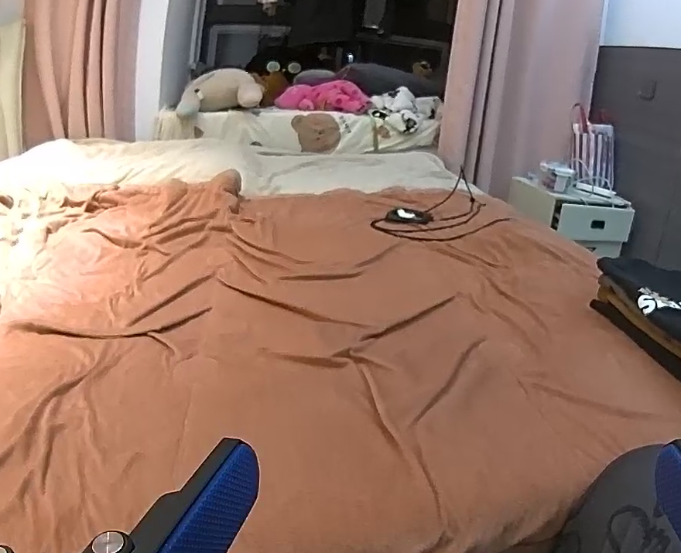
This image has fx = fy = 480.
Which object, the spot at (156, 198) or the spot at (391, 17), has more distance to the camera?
The spot at (391, 17).
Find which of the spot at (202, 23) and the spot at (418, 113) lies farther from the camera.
The spot at (202, 23).
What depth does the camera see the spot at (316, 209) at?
1.11 m.
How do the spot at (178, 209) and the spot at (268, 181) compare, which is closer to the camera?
The spot at (178, 209).
